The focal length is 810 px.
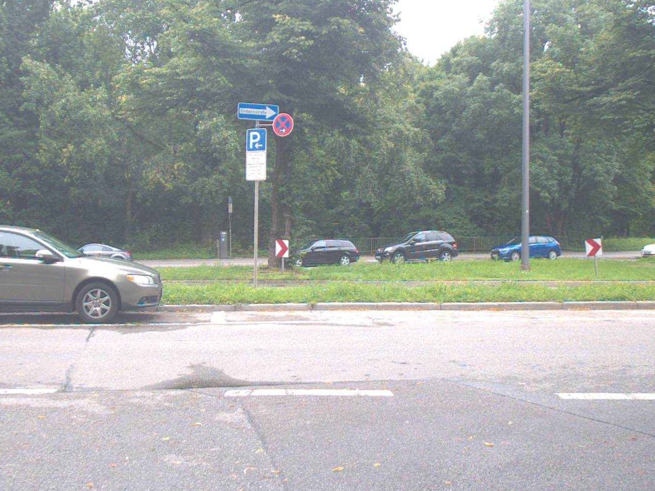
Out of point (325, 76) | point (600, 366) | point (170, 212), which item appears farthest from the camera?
point (170, 212)

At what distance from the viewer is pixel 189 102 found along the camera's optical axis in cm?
2576

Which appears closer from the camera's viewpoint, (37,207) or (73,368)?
(73,368)

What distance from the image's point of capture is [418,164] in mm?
51793

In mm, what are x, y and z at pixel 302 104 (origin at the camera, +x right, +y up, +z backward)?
(-793, 4148, -24763)

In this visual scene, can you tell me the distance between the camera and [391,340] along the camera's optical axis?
1140 centimetres

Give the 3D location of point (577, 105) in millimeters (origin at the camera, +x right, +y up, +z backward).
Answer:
(10366, 5544, -34029)

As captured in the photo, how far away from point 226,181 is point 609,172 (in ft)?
80.8

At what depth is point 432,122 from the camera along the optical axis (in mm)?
68667

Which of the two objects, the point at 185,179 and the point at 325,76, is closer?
the point at 325,76

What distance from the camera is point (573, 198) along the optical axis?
55.1 m

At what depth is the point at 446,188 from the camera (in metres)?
63.7

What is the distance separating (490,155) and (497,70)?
225 inches

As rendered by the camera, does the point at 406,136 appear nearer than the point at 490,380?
No

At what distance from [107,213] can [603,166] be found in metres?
32.5

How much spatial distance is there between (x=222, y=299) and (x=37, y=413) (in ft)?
27.2

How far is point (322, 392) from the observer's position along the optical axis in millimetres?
7692

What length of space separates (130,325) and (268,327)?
2272 mm

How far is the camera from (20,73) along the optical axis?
136 ft

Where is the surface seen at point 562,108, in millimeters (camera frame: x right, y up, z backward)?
(9071, 5055, -31668)

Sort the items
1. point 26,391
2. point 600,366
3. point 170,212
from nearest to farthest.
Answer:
point 26,391
point 600,366
point 170,212

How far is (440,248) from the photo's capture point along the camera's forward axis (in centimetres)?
4549

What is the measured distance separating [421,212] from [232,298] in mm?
43817
